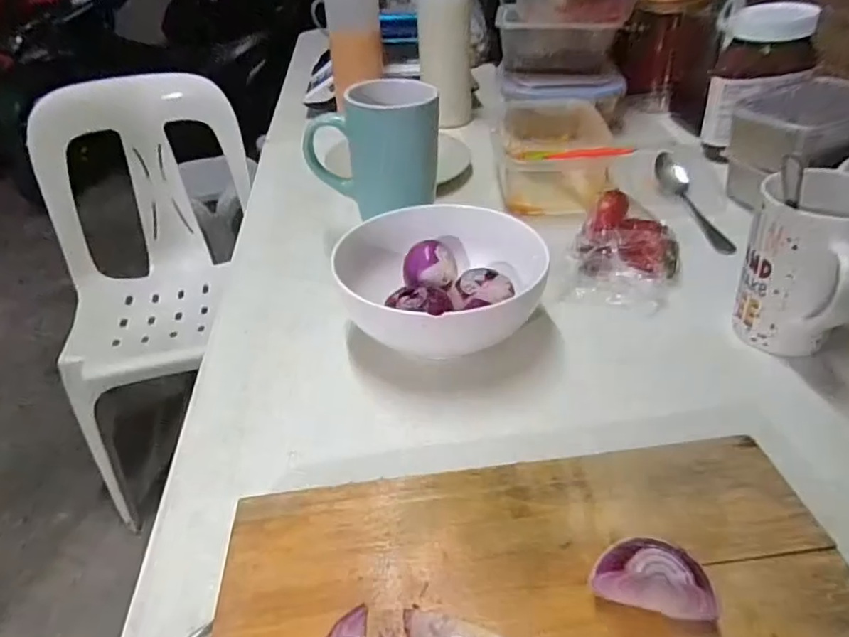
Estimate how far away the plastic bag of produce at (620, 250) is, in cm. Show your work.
Edge pixels: (620, 190), (599, 303)
True span ≈ 11.3 cm
Span in pixels = √((620 - 599)² + (303 - 190)²) = 115 px
Focal length ≈ 560 px
Depth = focal length × true span / span in pixels = 560 × 11.3 / 115 = 55.0 cm
